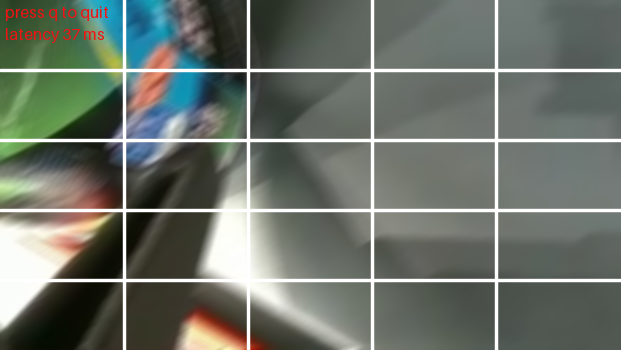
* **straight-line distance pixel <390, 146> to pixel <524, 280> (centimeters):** 3.9
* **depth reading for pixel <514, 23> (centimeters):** 13.4
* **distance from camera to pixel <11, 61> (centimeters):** 8.6
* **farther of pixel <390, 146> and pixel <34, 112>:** pixel <390, 146>
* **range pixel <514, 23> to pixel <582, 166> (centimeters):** 3.2
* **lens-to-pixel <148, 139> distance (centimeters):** 11.8
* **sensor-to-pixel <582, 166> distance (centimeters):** 12.8
